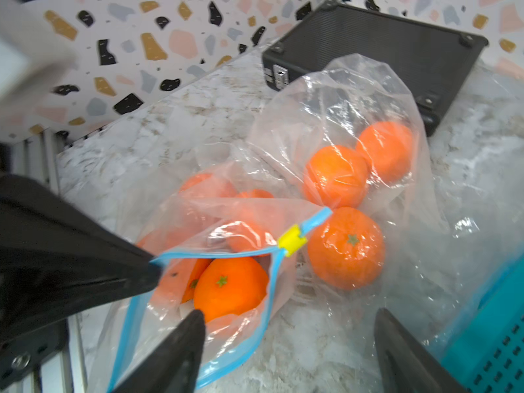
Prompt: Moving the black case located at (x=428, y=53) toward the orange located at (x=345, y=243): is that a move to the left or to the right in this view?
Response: left

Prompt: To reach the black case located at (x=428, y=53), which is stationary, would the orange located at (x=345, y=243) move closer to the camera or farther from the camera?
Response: farther

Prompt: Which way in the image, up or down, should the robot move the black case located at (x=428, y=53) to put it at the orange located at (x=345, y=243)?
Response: down

